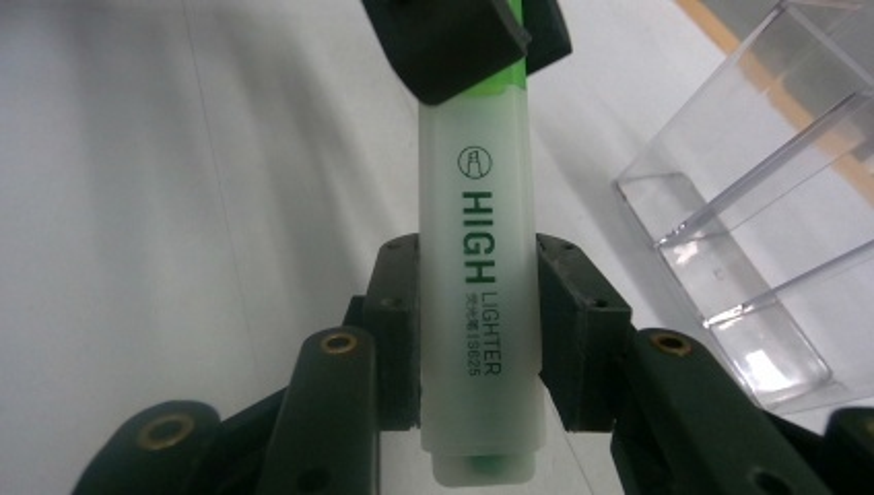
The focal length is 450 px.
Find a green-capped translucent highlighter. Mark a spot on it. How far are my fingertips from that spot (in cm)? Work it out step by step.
Where the fingertips would meet: at (471, 273), depth: about 11.2 cm
Green-capped translucent highlighter: at (477, 271), depth: about 8.0 cm
Forward = object depth - fingertip depth = 8.0 - 11.2 = -3.2 cm
Right of the fingertips: about -0.2 cm
Down from the fingertips: about -0.2 cm
Total distance = sqrt(forward^2 + right^2 + down^2) = sqrt((-3.2)^2 + (-0.2)^2 + (-0.2)^2) = 3.2 cm
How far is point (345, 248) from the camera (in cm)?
17.1
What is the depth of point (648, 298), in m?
0.20
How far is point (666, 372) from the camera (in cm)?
6.2
